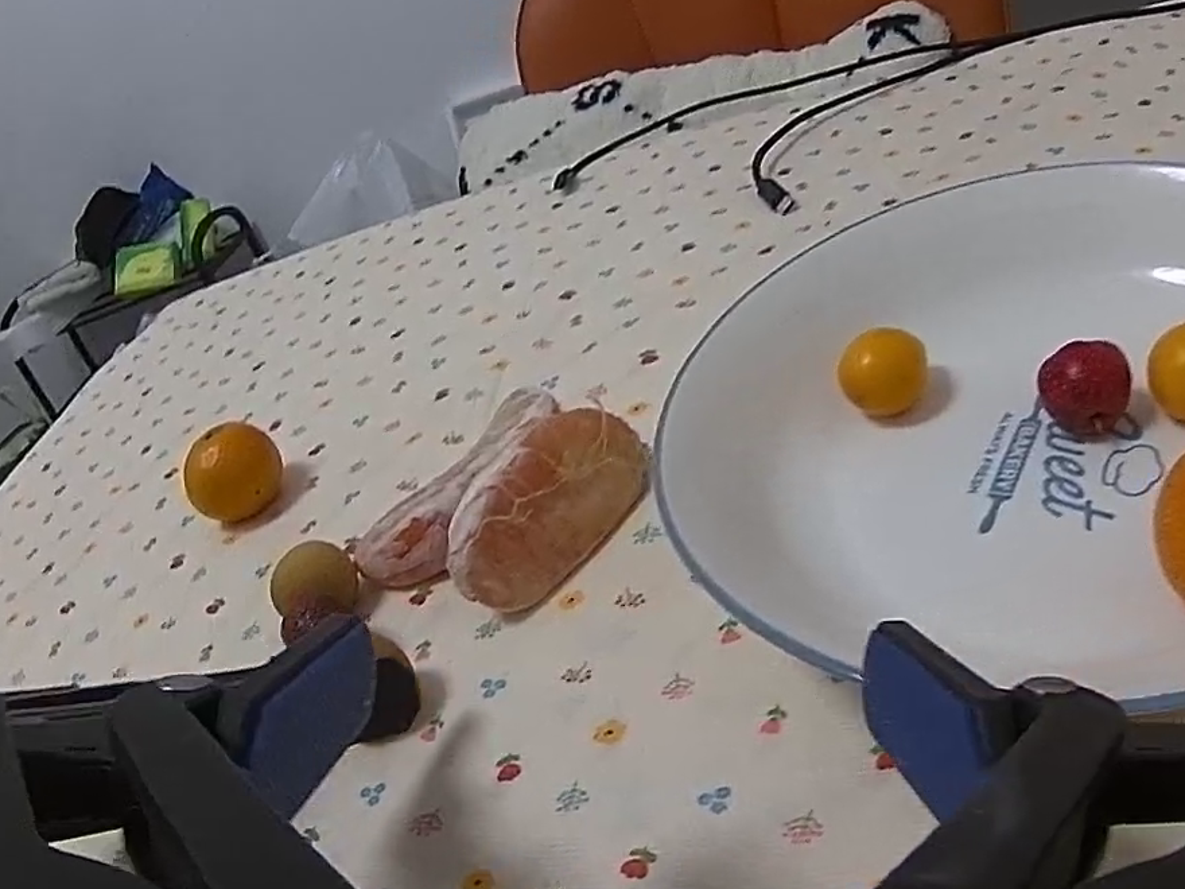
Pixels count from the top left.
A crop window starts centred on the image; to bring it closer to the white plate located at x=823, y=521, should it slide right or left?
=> Right
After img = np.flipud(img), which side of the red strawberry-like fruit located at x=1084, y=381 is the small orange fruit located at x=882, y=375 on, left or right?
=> Left
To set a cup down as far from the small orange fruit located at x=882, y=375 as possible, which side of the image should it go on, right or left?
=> Left
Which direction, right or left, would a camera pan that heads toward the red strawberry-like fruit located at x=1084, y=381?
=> Right
